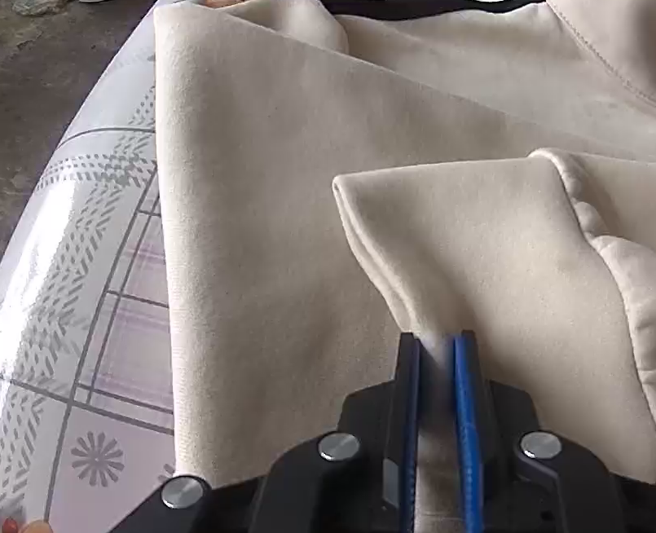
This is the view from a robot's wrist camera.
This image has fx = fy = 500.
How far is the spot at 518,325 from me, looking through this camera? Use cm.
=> roughly 12.2 centimetres
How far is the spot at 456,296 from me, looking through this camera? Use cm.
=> roughly 12.6 centimetres
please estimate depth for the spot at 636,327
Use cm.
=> roughly 11.8 centimetres
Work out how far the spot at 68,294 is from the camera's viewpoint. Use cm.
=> roughly 13.6 centimetres
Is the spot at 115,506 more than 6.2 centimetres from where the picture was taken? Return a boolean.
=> true
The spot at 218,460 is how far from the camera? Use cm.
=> roughly 10.5 centimetres
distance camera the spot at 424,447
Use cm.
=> roughly 10.6 centimetres
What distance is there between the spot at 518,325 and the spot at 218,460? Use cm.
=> roughly 8.1 centimetres
